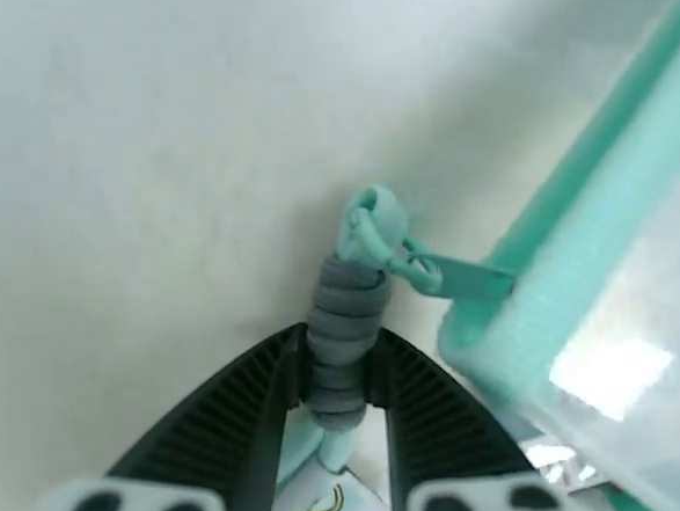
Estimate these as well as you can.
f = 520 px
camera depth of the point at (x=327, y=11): 12.8 cm
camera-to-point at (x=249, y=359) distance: 11.5 cm
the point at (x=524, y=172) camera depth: 13.3 cm
